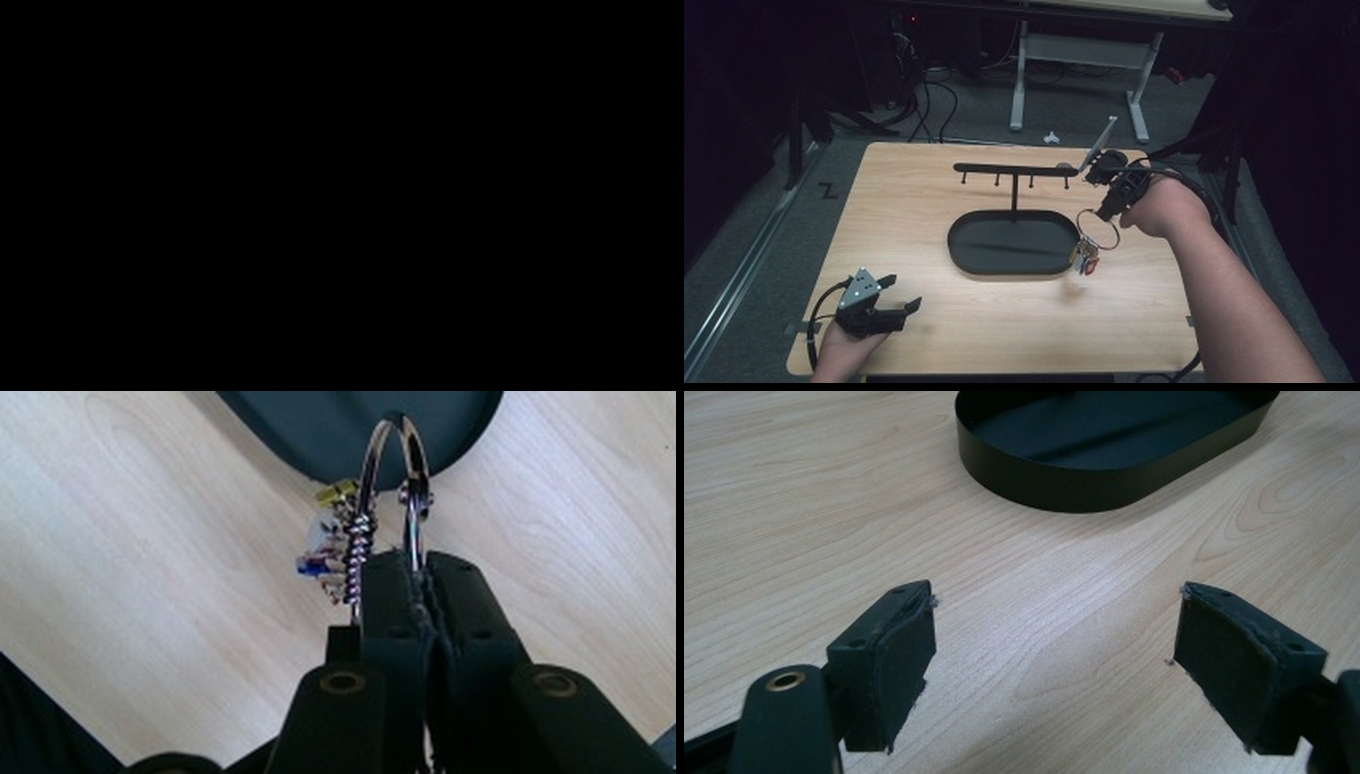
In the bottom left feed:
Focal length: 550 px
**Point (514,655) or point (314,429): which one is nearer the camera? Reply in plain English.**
Of point (514,655) and point (314,429), the camera is closer to point (514,655).

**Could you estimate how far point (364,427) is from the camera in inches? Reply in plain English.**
By my estimate, point (364,427) is 12.6 in from the camera.

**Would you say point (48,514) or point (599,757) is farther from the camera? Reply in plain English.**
Between point (48,514) and point (599,757), the more distant from the lens is point (48,514).

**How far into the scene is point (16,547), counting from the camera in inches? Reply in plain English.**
The depth of point (16,547) is 12.7 in.

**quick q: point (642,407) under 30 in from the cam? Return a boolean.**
True

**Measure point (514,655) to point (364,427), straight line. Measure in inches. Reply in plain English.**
The straight-line distance between point (514,655) and point (364,427) is 10.3 in.

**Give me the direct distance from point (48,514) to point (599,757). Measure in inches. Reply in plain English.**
The direct distance between point (48,514) and point (599,757) works out to 13.1 in.

